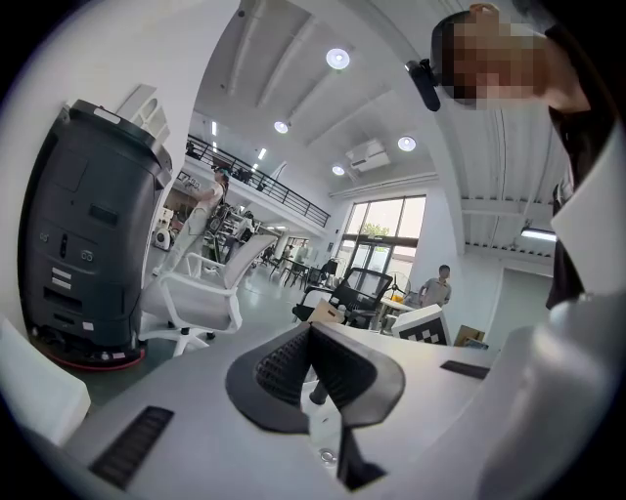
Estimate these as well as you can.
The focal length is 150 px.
the point at [373, 185] depth estimate:
4.95 metres.
nearer item, the point at [408, 161] vs the point at [288, 133]:
The point at [408, 161].
closest between the point at [424, 217] and the point at [381, 189]:
The point at [424, 217].
distance camera to the point at [300, 291]:
3.80 metres.
the point at [200, 156] z distance from camera:
3.90 metres.
point-to-point distance the point at [288, 133]–the point at [381, 189]:
4.24 metres.
